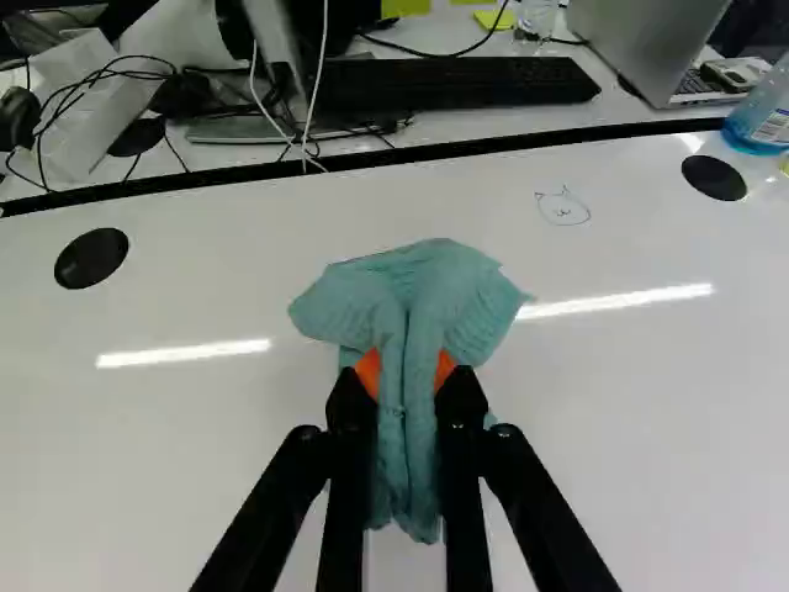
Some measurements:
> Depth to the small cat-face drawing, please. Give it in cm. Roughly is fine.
38 cm
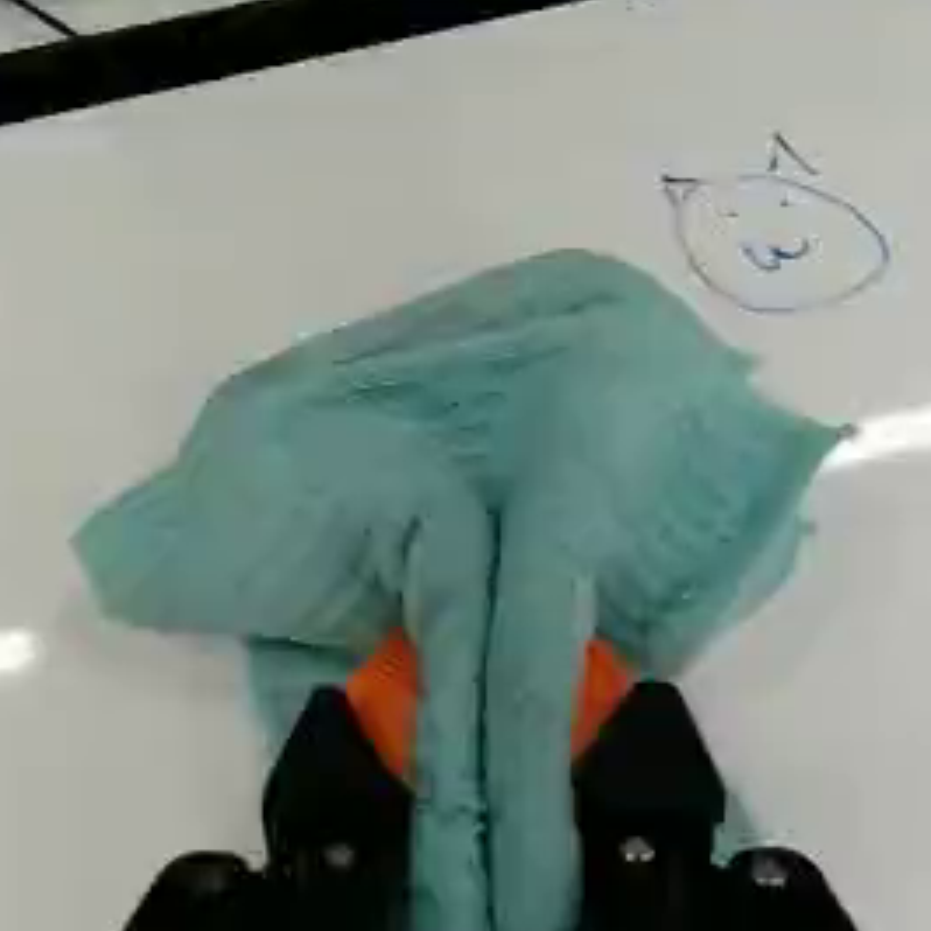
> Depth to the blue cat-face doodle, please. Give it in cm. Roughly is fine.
26 cm
